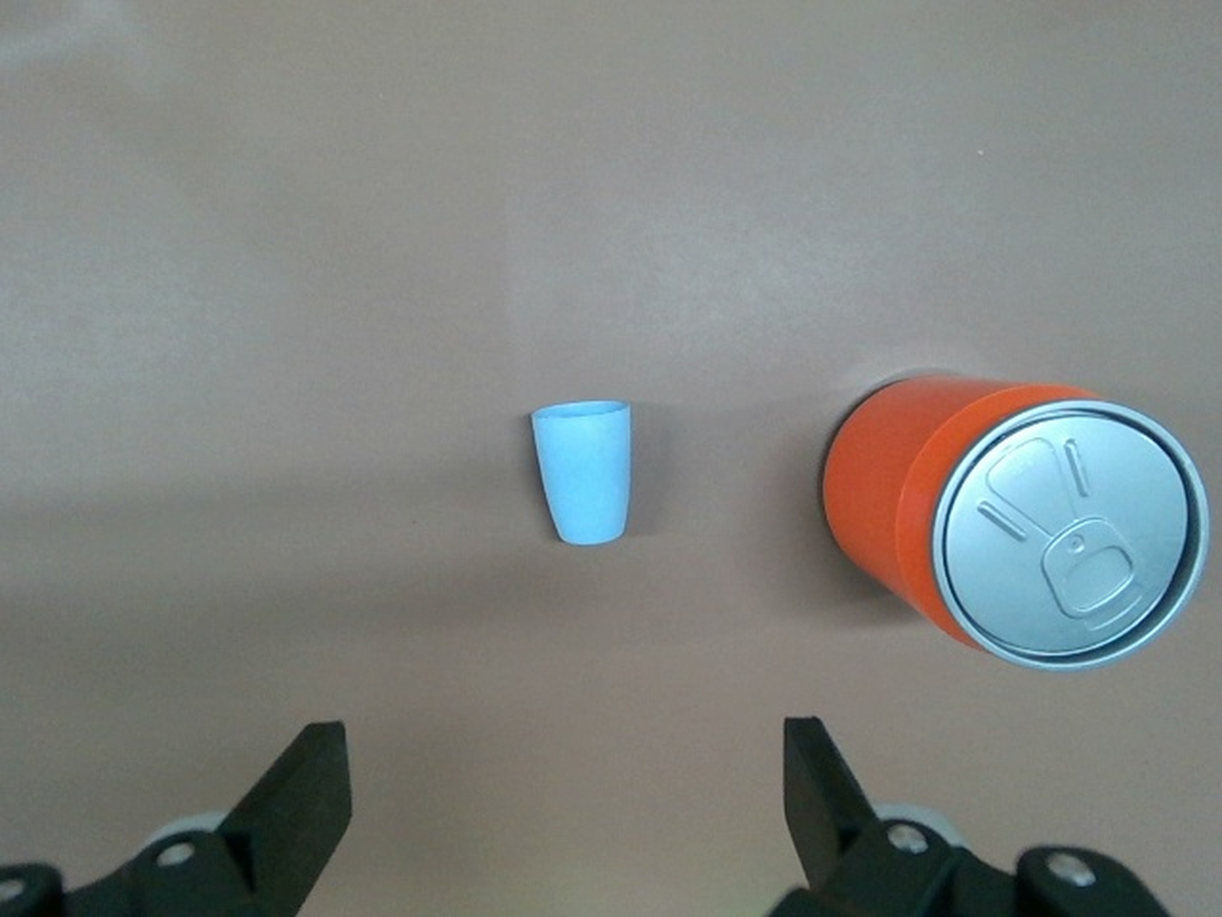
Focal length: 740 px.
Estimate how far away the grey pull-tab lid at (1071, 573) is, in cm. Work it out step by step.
Actual size ≈ 16.6 cm
Endpoints: (1071, 402), (1071, 667)
Apparent size = 667 − 402 = 265 px
Depth = focal length × actual size / apparent size = 740 × 16.6 / 265 = 46.4 cm
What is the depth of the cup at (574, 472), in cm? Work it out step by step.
Actual size ≈ 7.0 cm
Endpoints: (541, 472), (629, 472)
Apparent size = 629 − 541 = 88 px
Depth = focal length × actual size / apparent size = 740 × 7.0 / 88 = 58.9 cm
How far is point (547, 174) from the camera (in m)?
0.602
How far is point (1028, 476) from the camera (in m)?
0.439
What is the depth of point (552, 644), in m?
0.664
